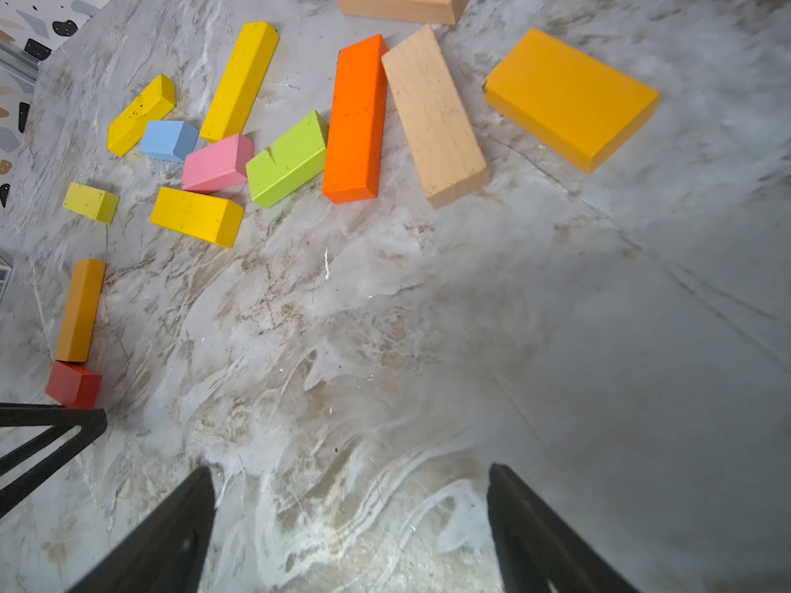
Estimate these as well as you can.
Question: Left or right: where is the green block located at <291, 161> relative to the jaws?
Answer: left

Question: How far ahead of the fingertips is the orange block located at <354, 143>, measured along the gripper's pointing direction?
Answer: 0.137 metres

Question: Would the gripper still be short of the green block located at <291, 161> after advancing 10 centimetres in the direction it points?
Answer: yes

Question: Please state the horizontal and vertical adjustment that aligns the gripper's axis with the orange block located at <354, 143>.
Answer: left 0.001 metres, up 0.076 metres

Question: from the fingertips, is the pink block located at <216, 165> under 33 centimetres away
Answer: yes

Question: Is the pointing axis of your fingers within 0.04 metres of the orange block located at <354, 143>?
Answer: no

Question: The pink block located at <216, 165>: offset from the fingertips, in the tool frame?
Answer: left 0.101 metres, up 0.058 metres, forward 0.192 metres

